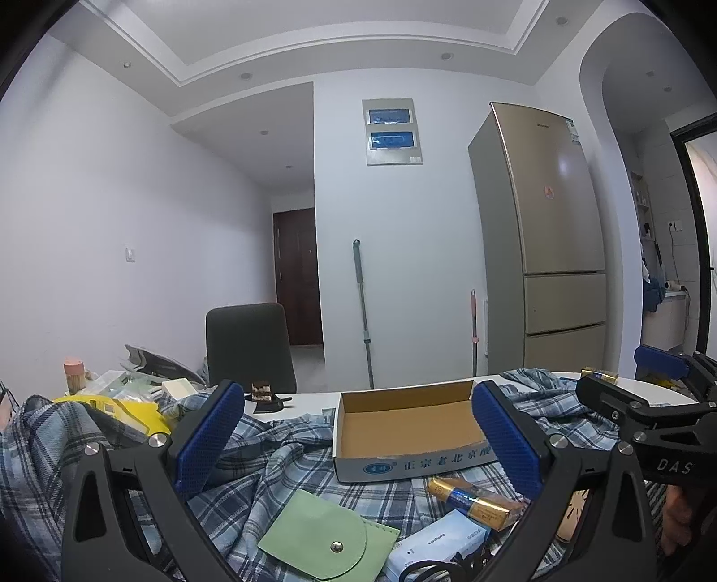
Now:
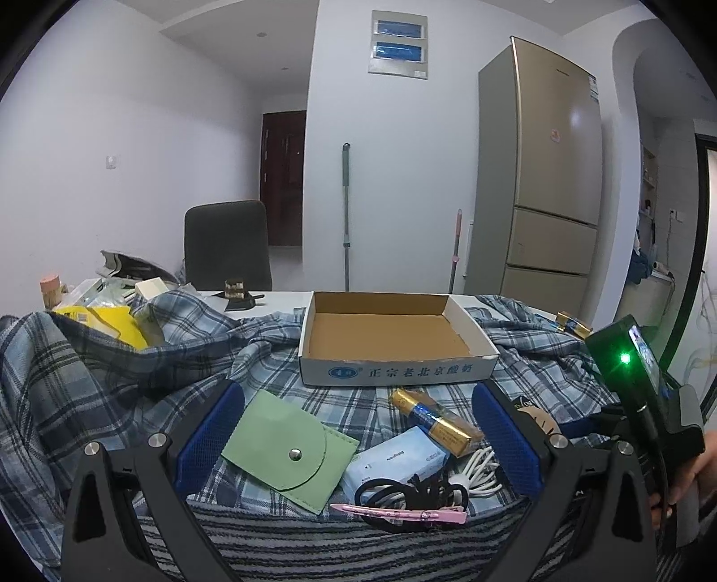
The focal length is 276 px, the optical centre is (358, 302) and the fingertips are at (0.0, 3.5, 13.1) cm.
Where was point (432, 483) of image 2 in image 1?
[475, 558]
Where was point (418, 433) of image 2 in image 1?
[457, 515]
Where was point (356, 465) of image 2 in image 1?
[399, 552]
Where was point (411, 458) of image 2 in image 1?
[452, 538]
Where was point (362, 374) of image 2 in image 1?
[396, 467]
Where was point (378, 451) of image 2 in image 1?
[419, 537]
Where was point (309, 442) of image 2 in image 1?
[349, 535]
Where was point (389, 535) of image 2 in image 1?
out of view
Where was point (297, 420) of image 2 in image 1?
[335, 515]
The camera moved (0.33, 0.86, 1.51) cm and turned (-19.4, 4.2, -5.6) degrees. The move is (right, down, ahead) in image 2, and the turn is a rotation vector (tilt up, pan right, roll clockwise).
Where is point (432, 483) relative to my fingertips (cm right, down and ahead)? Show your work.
Same point in image 1: (475, 558)
Lens distortion: too large to triangulate
Estimated depth ~ 15.2 cm
Right of the camera ~ 5.0 cm
Down from the camera ~ 12.3 cm
Offset = (right, down, depth) - fingertips = (5.0, 12.3, 15.2) - (0.0, 3.5, 13.1) = (5.0, 8.8, 2.1) cm
Between the fingers? no
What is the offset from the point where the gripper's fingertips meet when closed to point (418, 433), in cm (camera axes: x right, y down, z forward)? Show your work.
Same point in image 1: (457, 515)
Lens distortion: too large to triangulate
Estimated depth ~ 20.7 cm
Right of the camera ~ 5.0 cm
Down from the camera ~ 10.9 cm
Offset = (right, down, depth) - fingertips = (5.0, 10.9, 20.7) - (0.0, 3.5, 13.1) = (5.0, 7.4, 7.6) cm
Between the fingers? no
